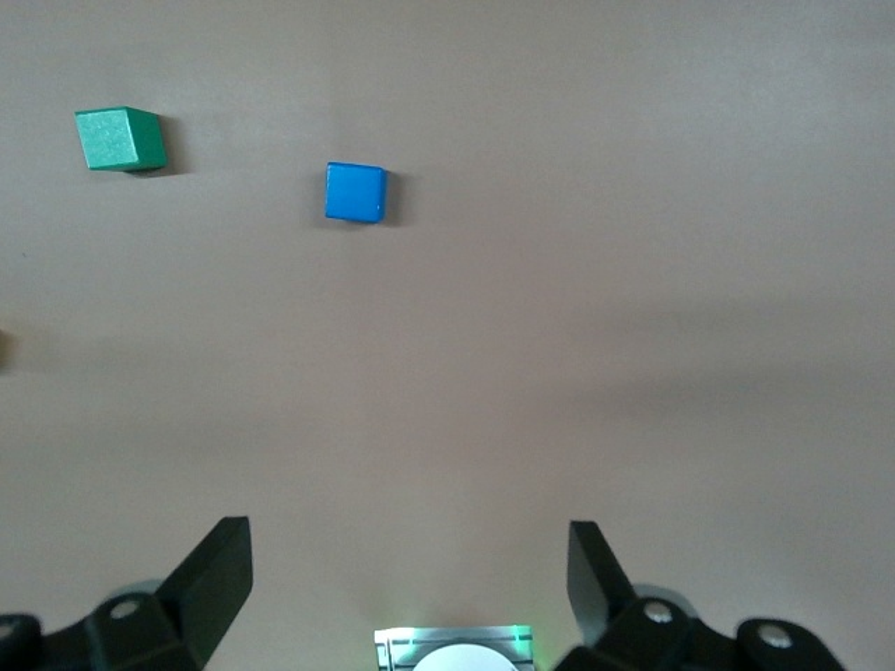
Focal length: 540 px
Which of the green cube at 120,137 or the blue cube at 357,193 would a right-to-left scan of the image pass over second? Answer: the green cube
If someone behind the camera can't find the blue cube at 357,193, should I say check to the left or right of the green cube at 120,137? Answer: right
